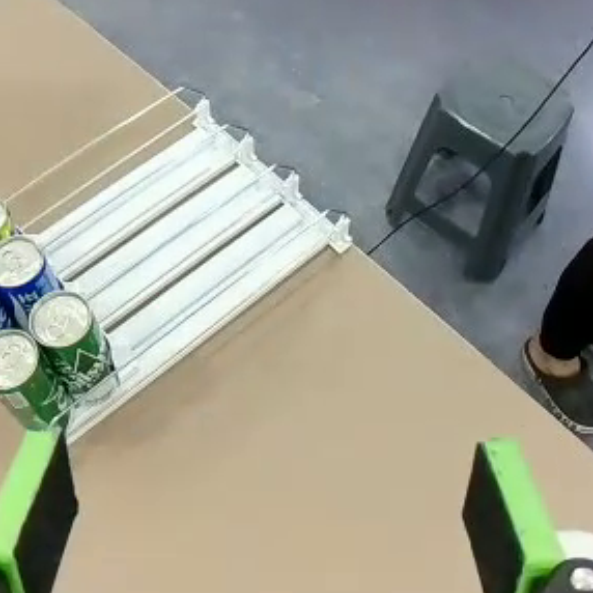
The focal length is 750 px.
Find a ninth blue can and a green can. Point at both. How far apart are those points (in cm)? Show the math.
Ninth blue can: pixel (21, 272), depth ~ 60.7 cm
Green can: pixel (13, 370), depth ~ 55.9 cm
Gap across the image ~ 7.5 cm
Depth gap = 60.7 - 55.9 = 4.8 cm
Straight-line distance = sqrt(gap across the image**2 + depth gap**2) = sqrt(7.5**2 + 4.8**2) = 8.9 cm
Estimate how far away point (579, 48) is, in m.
2.26
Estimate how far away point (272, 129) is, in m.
2.06
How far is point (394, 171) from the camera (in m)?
1.98
